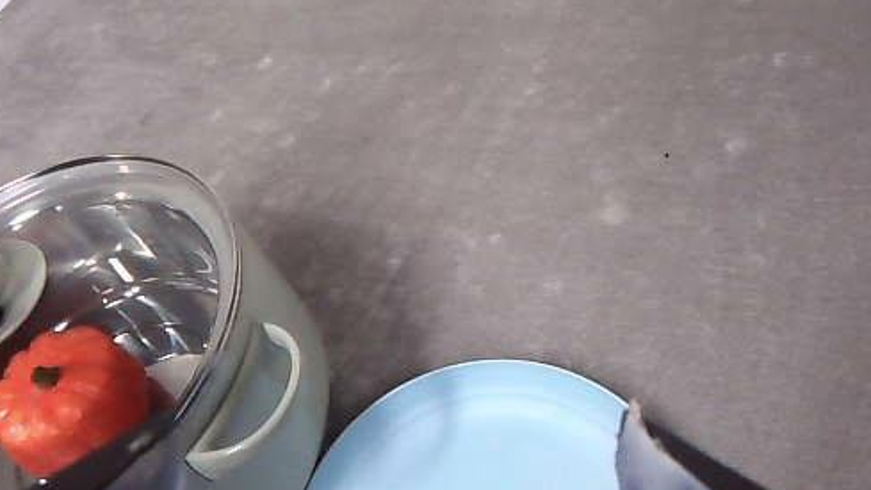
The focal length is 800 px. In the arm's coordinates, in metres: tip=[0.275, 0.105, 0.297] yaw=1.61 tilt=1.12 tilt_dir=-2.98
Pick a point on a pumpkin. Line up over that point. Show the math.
Pumpkin: at (72, 391)
Spot straight below the gripper: below the image
Gap right in the image ≈ -0.212 m
Gap up in the image ≈ 0.157 m
Image right, in the arm's axes = (cos(yaw), sin(yaw)) = (cos(1.61), sin(1.61)) = (-0.039, 0.999)
Image up, in the arm's axes = (-sin(yaw), cos(yaw)) = (-0.999, -0.039)
Move = gap right × image right + gap up × image up = -0.212 × (-0.039, 0.999) + 0.157 × (-0.999, -0.039) = (-0.149, -0.218) m
Goal = tip + move = (0.275, 0.105) + (-0.149, -0.218) = (0.126, -0.113) m
Distance to move = √((-0.149)² + (-0.218)²) = 0.264 m
Already lined up (within 0.02 m)? 0.264 ≥ 0.02, so no
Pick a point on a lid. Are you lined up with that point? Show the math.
Lid: at (130, 234)
Spot straight below the gripper: below the image
Gap right in the image ≈ -0.204 m
Gap up in the image ≈ 0.262 m
Image right, in the arm's axes = (cos(yaw), sin(yaw)) = (cos(1.61), sin(1.61)) = (-0.039, 0.999)
Image up, in the arm's axes = (-sin(yaw), cos(yaw)) = (-0.999, -0.039)
Move = gap right × image right + gap up × image up = -0.204 × (-0.039, 0.999) + 0.262 × (-0.999, -0.039) = (-0.254, -0.214) m
Goal = tip + move = (0.275, 0.105) + (-0.254, -0.214) = (0.021, -0.109) m
Distance to move = √((-0.254)² + (-0.214)²) = 0.332 m
Lined up (within 0.02 m)? 0.332 ≥ 0.02, so no
